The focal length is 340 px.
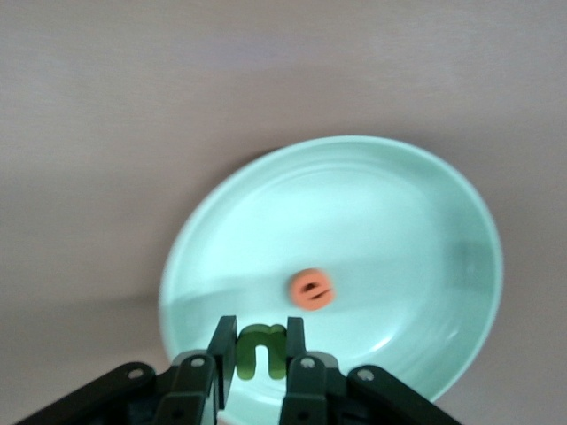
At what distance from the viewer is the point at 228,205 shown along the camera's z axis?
0.184 m

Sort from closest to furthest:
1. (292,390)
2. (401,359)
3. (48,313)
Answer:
1. (292,390)
2. (48,313)
3. (401,359)

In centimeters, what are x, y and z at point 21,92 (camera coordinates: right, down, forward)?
(-13.3, -6.1, 17.1)

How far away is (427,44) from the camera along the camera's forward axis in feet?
0.621

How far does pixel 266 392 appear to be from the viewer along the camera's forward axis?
0.226 meters

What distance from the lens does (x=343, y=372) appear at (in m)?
0.235

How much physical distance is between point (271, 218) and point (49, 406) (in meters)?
0.129

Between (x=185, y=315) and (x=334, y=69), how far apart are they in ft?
0.529

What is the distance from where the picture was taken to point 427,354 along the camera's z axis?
0.233 meters

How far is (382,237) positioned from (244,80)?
0.402 feet

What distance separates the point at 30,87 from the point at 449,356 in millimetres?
291

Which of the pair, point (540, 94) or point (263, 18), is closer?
point (263, 18)

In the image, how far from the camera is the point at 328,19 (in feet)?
0.589

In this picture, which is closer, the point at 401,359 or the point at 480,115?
the point at 480,115

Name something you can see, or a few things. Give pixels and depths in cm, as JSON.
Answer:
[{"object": "green plate", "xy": [400, 212], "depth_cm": 20.7}]

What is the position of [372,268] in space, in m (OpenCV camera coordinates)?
(0.055, 0.035, 0.218)

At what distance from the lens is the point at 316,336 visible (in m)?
0.226

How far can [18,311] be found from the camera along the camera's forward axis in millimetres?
201
